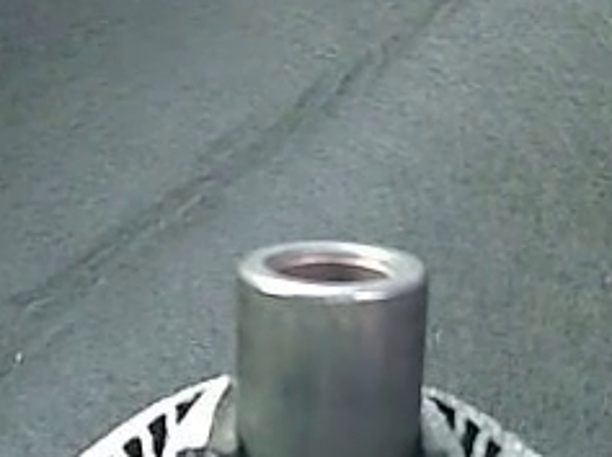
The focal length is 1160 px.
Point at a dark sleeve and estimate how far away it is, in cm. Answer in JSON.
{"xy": [334, 409], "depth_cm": 11.7}
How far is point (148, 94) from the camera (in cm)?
33.7
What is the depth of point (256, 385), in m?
0.119
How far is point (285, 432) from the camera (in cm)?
11.8
